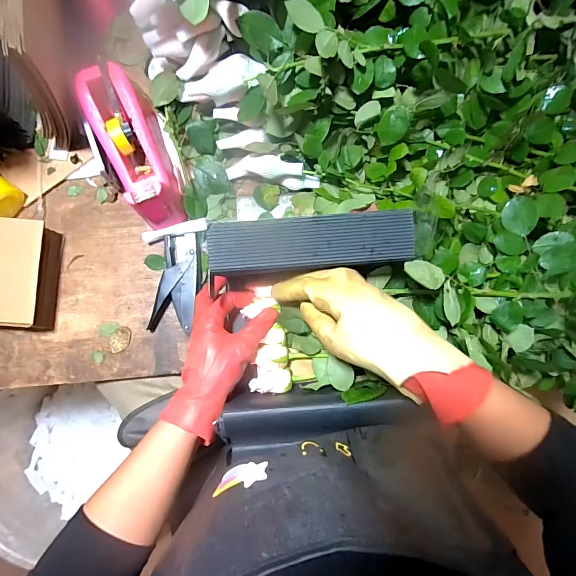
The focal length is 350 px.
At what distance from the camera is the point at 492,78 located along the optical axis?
47.6 cm

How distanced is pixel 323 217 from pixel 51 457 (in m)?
1.234

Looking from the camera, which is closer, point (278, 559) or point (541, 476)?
point (278, 559)

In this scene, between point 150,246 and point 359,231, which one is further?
point 150,246

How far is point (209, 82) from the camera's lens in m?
0.487

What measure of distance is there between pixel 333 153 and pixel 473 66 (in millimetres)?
222

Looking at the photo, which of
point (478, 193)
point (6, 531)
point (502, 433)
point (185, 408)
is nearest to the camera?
point (502, 433)

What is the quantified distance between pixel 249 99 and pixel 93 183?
269 millimetres

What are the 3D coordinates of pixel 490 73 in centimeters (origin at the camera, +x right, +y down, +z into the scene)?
(27.0, -28.5, 47.3)

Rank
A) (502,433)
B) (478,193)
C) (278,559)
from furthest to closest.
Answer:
(478,193)
(502,433)
(278,559)

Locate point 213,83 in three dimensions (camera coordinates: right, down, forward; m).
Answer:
(-0.103, -0.281, 0.487)

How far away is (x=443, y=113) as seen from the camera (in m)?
0.495

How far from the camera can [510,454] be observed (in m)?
0.308

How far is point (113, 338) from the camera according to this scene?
53.0 centimetres

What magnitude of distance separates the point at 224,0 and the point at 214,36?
1.82 inches

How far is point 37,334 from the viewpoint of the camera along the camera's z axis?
1.734 feet

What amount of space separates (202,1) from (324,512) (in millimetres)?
536

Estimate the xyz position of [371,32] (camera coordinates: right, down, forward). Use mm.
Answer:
(112, -343, 477)

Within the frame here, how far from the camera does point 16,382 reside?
528 mm

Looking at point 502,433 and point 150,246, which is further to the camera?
point 150,246

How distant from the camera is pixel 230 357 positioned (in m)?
0.384

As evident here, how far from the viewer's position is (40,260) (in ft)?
1.587

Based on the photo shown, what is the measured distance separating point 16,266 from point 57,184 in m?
0.142
